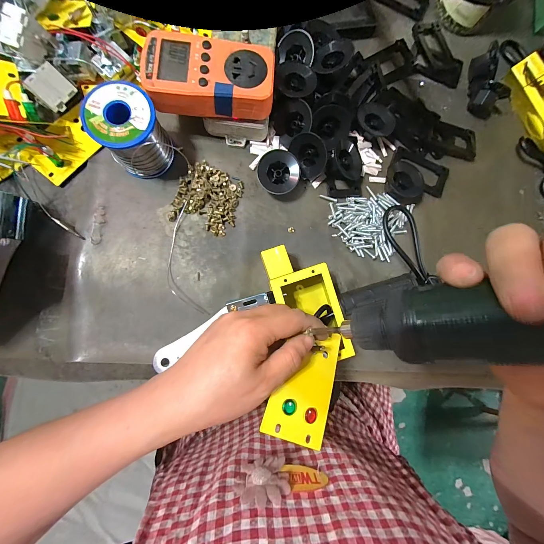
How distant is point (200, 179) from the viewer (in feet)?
0.937

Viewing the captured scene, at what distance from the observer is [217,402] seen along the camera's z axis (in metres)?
0.155

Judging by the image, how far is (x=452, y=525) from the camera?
0.171 meters

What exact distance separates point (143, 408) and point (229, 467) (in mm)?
79

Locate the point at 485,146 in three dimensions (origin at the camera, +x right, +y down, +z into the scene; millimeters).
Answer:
(294, -173, 335)

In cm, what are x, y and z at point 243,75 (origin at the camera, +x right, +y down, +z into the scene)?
(-2.9, -19.4, 24.1)

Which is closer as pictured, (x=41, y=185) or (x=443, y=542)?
(x=443, y=542)

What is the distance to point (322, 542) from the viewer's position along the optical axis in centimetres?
13.8

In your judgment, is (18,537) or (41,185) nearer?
(18,537)

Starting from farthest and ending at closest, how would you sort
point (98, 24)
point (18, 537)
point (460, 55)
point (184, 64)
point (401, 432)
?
point (401, 432), point (460, 55), point (98, 24), point (184, 64), point (18, 537)

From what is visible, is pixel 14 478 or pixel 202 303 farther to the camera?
pixel 202 303

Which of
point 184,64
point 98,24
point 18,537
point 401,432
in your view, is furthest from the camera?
point 401,432

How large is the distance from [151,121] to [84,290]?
18.7 cm

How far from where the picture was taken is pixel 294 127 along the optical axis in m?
0.288

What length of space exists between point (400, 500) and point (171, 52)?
0.421 metres

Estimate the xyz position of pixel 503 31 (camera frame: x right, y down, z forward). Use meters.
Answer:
(0.334, -0.348, 0.352)

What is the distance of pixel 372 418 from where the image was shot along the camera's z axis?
1.220ft

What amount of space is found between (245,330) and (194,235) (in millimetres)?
160

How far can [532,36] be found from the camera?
367 millimetres

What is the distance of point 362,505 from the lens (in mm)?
159

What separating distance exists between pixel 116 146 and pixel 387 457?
393mm

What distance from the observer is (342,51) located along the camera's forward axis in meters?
0.282

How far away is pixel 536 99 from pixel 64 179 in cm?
58.6
